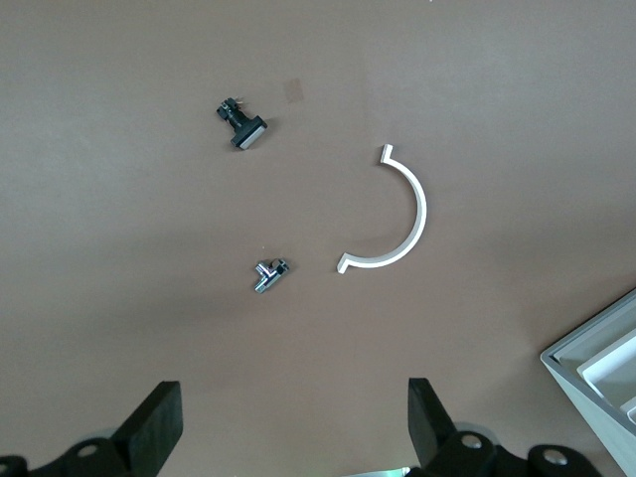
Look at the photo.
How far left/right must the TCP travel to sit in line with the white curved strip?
53 millimeters right
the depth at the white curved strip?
568 millimeters
